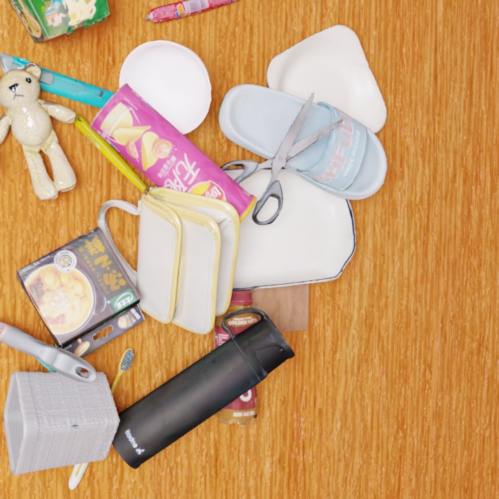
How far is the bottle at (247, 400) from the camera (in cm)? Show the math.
Edge pixels: (235, 290), (235, 424)
True span across the view: about 17.8 cm
Apparent span = 424 - 290 = 134 px
Focal length: about 640 px
Depth = focal length * true span / apparent span = 640 * 17.8 / 134 = 85.0 cm
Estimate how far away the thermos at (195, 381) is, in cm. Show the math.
Edge pixels: (115, 449), (273, 325)
True span across the view: about 25.0 cm
Apparent span = sqrt((273 - 115)^2 + (449 - 325)^2) = 201 px
Depth = focal length * true span / apparent span = 640 * 25.0 / 201 = 79.6 cm
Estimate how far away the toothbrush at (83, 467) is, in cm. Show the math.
Edge pixels: (132, 349), (70, 489)
True span across the view: about 19.4 cm
Apparent span = sqrt((132 - 70)^2 + (489 - 349)^2) = 153 px
Depth = focal length * true span / apparent span = 640 * 19.4 / 153 = 81.2 cm
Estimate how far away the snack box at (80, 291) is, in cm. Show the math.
Edge pixels: (56, 249), (110, 341)
True span across the view: about 12.8 cm
Apparent span = sqrt((110 - 56)^2 + (341 - 249)^2) = 107 px
Depth = focal length * true span / apparent span = 640 * 12.8 / 107 = 76.6 cm
